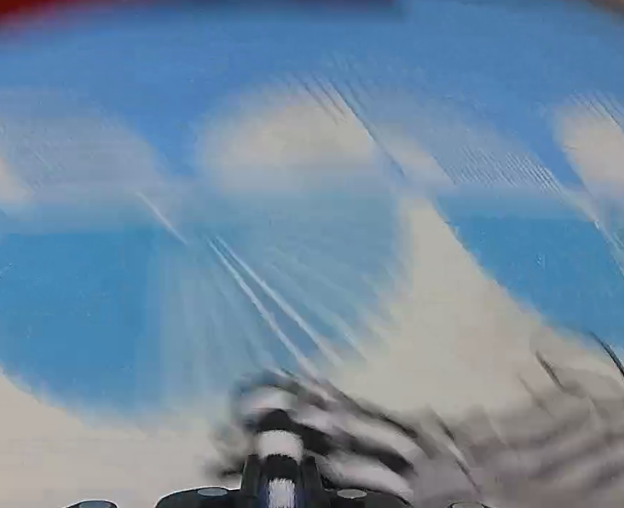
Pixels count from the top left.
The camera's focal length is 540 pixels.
Is point (1, 493) nearer to the camera than point (403, 353), or the other way round?
A) point (403, 353) B) point (1, 493)
Answer:
B) point (1, 493)
What's the distance to point (316, 186) from the camera position?
A) 591 millimeters B) 354 millimeters
Answer:
B) 354 millimeters
What's the z-distance of point (559, 375) from the camera?
A) 259 millimeters B) 158 millimeters
Answer:
A) 259 millimeters
How much distance separates the camera from point (558, 322)?
A) 169 millimeters B) 99 millimeters C) 287 millimeters D) 487 millimeters
Answer:
C) 287 millimeters
